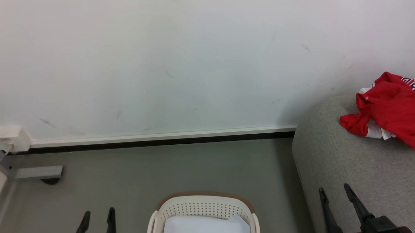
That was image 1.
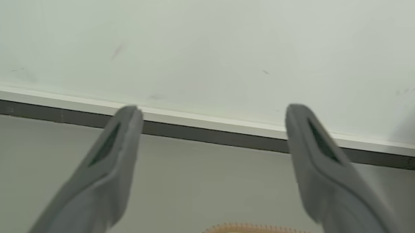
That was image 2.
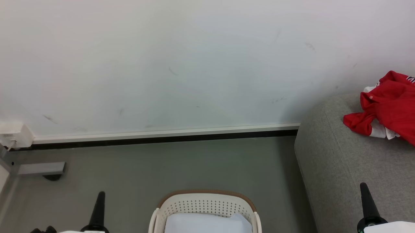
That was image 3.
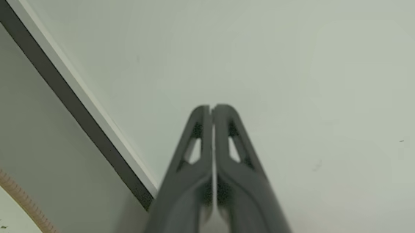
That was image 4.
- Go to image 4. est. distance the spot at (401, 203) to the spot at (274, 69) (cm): 45
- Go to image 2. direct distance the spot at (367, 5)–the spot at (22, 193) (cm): 68
